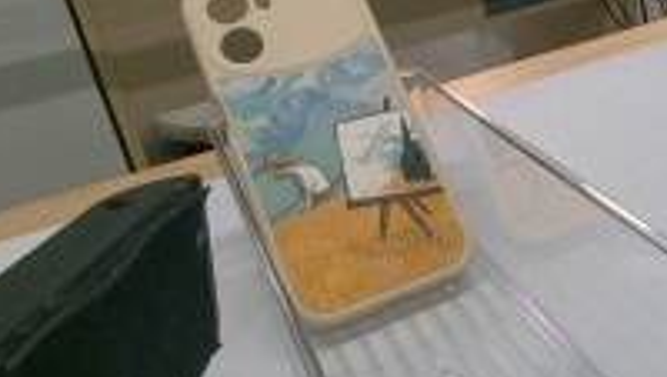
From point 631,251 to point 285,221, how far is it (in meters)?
0.15

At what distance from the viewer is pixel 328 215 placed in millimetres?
302

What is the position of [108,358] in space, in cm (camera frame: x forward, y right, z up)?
(7.5, -2.1, -1.6)

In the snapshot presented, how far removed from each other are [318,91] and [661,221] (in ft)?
0.55

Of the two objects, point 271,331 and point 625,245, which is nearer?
point 625,245

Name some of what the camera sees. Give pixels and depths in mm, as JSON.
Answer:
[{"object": "tray", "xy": [571, 371], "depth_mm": 248}, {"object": "phone", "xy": [325, 148], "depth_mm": 312}]

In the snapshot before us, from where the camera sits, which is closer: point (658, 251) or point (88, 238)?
point (88, 238)

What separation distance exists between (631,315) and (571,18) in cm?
161.3

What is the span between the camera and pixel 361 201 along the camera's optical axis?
12.00 inches

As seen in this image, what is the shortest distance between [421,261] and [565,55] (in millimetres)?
355

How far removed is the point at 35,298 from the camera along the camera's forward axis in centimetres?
7.0

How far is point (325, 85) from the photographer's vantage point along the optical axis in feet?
1.06

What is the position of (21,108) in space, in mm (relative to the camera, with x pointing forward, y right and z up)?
(1399, -536, 144)

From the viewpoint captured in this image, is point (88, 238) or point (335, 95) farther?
point (335, 95)

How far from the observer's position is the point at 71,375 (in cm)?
7.0

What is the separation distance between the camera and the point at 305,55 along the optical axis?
32.8 cm

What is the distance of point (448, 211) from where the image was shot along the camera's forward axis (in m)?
0.31

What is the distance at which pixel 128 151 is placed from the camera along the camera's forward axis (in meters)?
1.49
